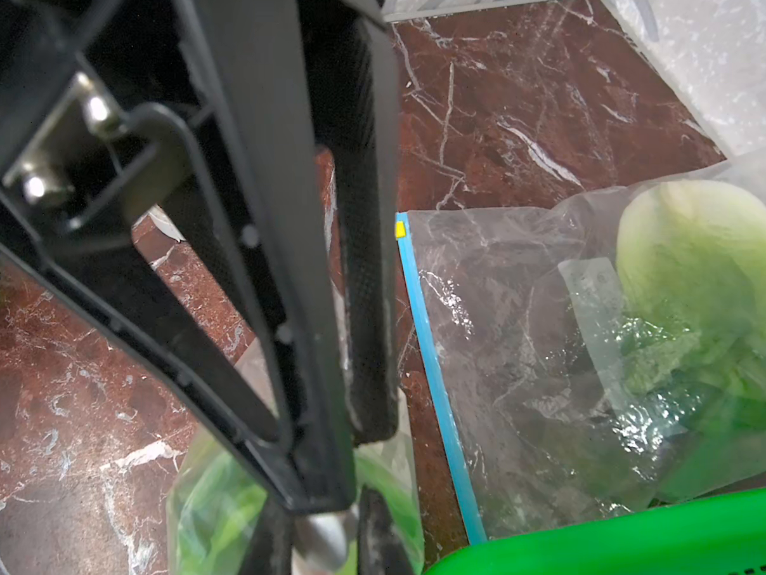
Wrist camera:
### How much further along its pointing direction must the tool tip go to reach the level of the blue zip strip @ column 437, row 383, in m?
0.196 m.

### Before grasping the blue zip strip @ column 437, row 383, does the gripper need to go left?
Nope.

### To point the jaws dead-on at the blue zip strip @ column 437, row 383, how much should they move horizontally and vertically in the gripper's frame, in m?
0.088 m to the right; 0.137 m down.

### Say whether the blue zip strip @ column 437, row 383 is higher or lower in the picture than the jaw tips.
Higher.

